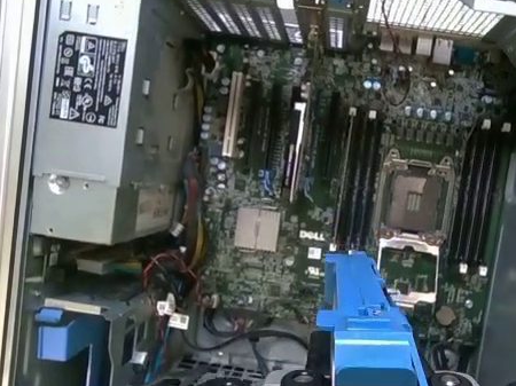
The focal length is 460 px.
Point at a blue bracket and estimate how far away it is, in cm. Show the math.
Location: (375, 351)
Endpoints: (334, 369), (417, 353)
Apparent size = sqrt((417 - 334)**2 + (369 - 353)**2) = 85 px
Physical size ~ 2.2 cm
Depth = focal length * physical size / apparent size = 460 * 2.2 / 85 = 11.9 cm
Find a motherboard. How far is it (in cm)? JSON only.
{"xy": [373, 150], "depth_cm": 47.4}
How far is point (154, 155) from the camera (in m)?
0.39
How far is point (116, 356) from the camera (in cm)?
36.7
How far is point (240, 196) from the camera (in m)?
0.48
